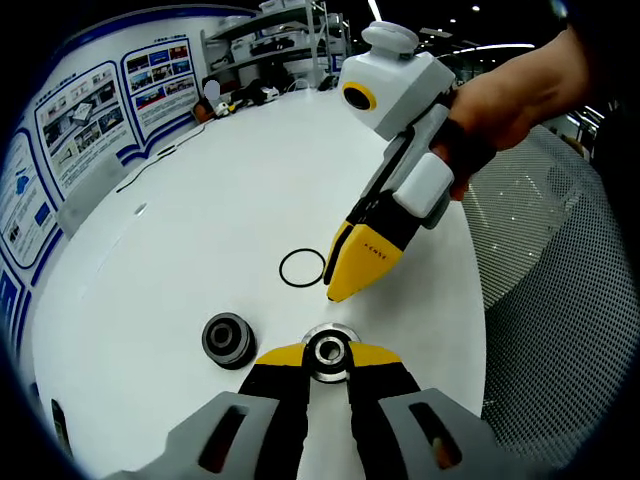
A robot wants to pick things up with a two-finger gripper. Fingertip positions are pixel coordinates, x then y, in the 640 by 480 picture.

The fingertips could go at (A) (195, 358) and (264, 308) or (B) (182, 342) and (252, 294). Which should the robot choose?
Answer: A

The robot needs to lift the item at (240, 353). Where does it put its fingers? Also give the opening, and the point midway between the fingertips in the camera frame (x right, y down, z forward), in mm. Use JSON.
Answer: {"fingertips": [[212, 375], [251, 311]], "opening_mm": 66, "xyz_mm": [-74, 77, 143]}

